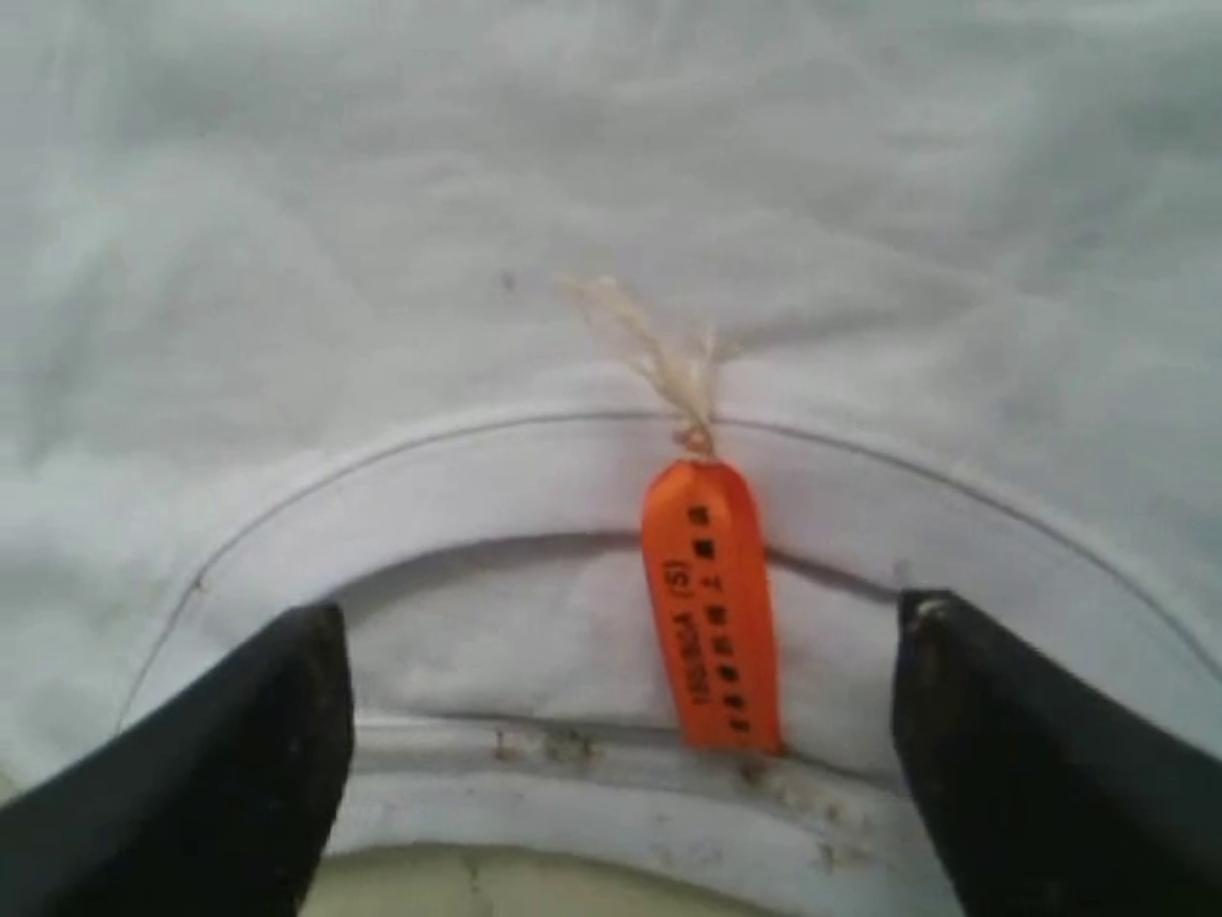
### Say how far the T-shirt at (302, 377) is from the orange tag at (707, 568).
7.7 cm.

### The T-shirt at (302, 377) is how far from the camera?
16.0 cm.

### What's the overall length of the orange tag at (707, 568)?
4.4 cm.

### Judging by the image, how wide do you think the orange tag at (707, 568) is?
1.7 cm.

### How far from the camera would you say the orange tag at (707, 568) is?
13.2 cm.

